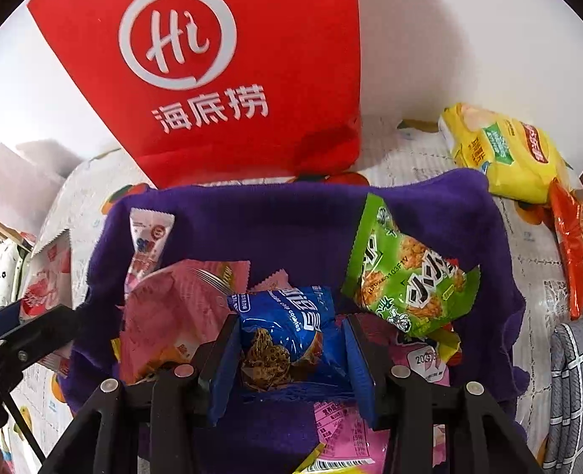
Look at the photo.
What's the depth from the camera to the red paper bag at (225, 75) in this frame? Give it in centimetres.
Looks like 14.5 cm.

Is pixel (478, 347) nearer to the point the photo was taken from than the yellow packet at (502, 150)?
Yes.

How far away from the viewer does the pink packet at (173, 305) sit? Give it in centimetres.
12.5 cm, roughly.

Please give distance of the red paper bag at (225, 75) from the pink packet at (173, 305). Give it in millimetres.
Looks like 147 mm.

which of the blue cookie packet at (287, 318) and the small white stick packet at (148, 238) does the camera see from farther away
I think the small white stick packet.

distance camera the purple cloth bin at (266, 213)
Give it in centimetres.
Estimated at 19.9 cm.

